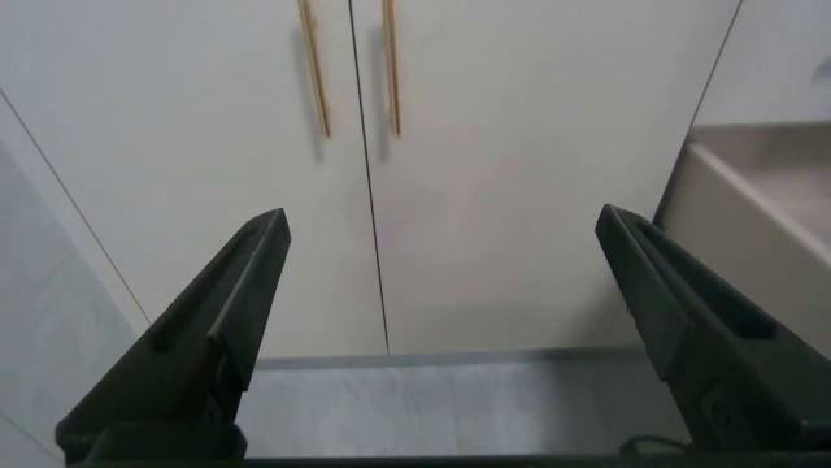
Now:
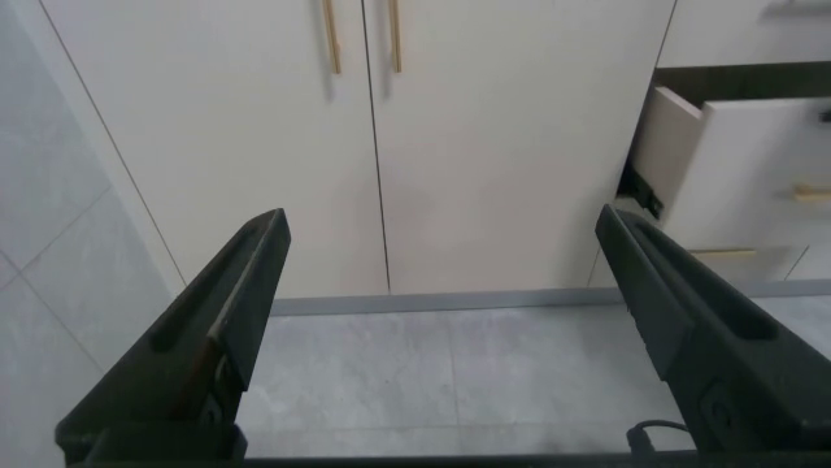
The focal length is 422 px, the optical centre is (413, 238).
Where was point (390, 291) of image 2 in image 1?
[388, 350]
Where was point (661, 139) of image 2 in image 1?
[696, 206]
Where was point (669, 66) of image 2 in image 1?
[708, 124]
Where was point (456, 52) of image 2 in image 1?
[465, 111]
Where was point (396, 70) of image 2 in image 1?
[395, 131]
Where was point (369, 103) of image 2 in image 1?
[364, 164]
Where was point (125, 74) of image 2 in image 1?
[82, 135]
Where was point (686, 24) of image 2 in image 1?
[730, 80]
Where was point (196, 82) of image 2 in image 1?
[165, 143]
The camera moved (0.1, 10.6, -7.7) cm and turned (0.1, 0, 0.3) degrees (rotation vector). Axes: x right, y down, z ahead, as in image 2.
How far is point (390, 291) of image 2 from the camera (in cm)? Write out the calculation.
In image 1: (388, 350)
Lens distortion: small
With the camera's turn undone = (388, 350) rotated by (-0.1, 0, -0.3) degrees = (389, 351)
Disparity in y = 351 - 291 = 60 px
Pixels from centre = 351 - 238 = 113 px
Depth = (focal length · move down - pixels from centre · move ahead) / disparity = (422 · 10.6 - 113 · (-7.7)) / 60 = (4473.2 - (-870.1)) / 60 = 5343.3 / 60 = 89.1 cm
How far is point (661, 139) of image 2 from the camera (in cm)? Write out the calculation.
In image 1: (696, 206)
Lens distortion: small
With the camera's turn undone = (696, 206) rotated by (-0.1, 0, -0.3) degrees = (696, 205)
Disparity in y = 205 - 139 = 66 px
Pixels from centre = 205 - 238 = -33 px
Depth = (focal length · move down - pixels from centre · move ahead) / disparity = (422 · 10.6 - (-33) · (-7.7)) / 66 = (4473.2 - 254.1) / 66 = 4219.1 / 66 = 63.9 cm
